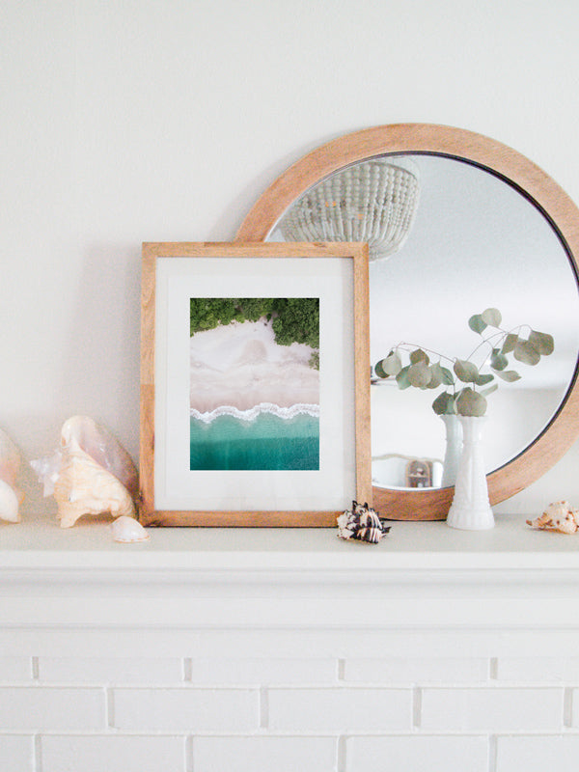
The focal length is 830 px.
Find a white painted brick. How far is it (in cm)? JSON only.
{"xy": [186, 708], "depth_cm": 110.4}
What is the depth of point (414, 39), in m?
1.224
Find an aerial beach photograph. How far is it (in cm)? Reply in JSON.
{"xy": [255, 384], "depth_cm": 116.1}
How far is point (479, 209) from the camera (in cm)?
120.2
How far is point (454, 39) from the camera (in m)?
1.225
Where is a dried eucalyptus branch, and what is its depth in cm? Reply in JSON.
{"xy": [467, 366], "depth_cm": 118.3}
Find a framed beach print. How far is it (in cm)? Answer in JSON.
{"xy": [254, 383], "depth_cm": 116.2}
